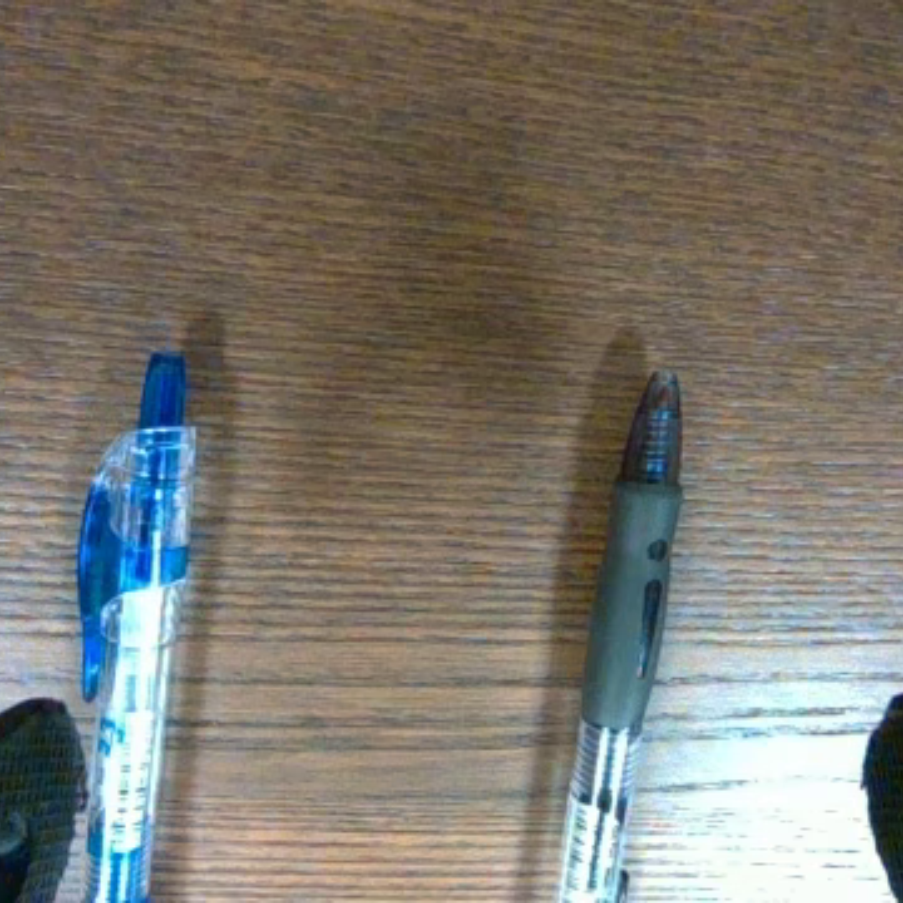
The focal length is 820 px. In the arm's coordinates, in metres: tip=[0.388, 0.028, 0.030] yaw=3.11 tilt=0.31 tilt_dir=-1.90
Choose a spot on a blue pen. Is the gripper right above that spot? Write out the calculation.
Blue pen: pixel (139, 505)
Spot straight below the gripper: (460, 619)
Error right in the image: about -0.047 m
Error up in the image: about 0.023 m
Image right, in the arm's axes = (cos(yaw), sin(yaw)) = (cos(3.11), sin(3.11)) = (-1.000, 0.032)
Image up, in the arm's axes = (-sin(yaw), cos(yaw)) = (-0.032, -1.000)
Move = error right * image right + error up * image up = -0.047 * (-1.000, 0.032) + 0.023 * (-0.032, -1.000) = (0.046, -0.025) m
New position = tip + move = (0.388, 0.028) + (0.046, -0.025) = (0.434, 0.003) m
Length of the move = sqrt(0.046^2 + (-0.025)^2) = 0.052 m
Lined up (within 0.02 m)? 0.052 >= 0.02, so no
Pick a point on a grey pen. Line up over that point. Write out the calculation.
Grey pen: pixel (633, 578)
Spot straight below the gripper: (460, 619)
Error right in the image: about 0.027 m
Error up in the image: about 0.010 m
Image right, in the arm's axes = (cos(yaw), sin(yaw)) = (cos(3.11), sin(3.11)) = (-1.000, 0.032)
Image up, in the arm's axes = (-sin(yaw), cos(yaw)) = (-0.032, -1.000)
Move = error right * image right + error up * image up = 0.027 * (-1.000, 0.032) + 0.010 * (-0.032, -1.000) = (-0.027, -0.009) m
New position = tip + move = (0.388, 0.028) + (-0.027, -0.009) = (0.361, 0.019) m
Length of the move = sqrt((-0.027)^2 + (-0.009)^2) = 0.028 m
Lined up before the move (within 0.02 m)? 0.028 >= 0.02, so no
